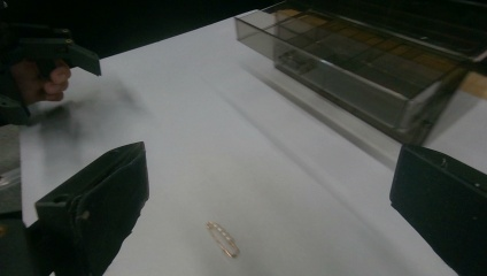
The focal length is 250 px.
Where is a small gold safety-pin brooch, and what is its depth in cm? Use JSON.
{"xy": [225, 242], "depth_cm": 21.2}
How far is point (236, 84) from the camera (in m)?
0.38
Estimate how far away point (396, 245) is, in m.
0.20
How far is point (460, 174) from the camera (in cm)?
6.8
